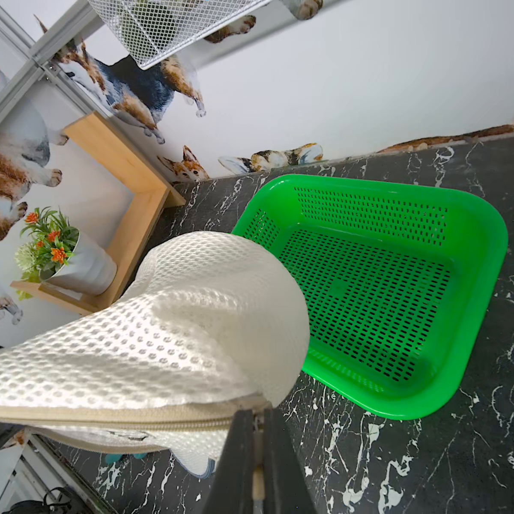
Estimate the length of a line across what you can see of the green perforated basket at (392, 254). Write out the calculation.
Actual span ≈ 26.8 cm
Opposite edges: (320, 381), (390, 183)
Span in the image = sqrt((390 - 320)^2 + (381 - 183)^2) = 210 px
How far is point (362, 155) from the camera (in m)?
0.619
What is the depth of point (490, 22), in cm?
38.3
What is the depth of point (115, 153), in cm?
72.2
